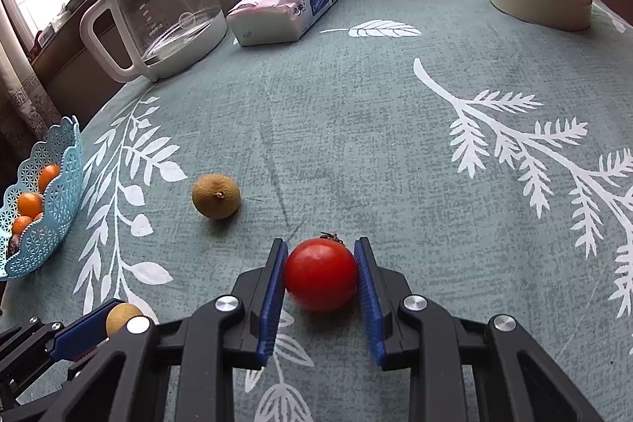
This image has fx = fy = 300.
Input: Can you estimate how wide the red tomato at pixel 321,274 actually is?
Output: 0.029 meters.
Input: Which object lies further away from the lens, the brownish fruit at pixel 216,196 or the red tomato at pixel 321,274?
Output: The brownish fruit.
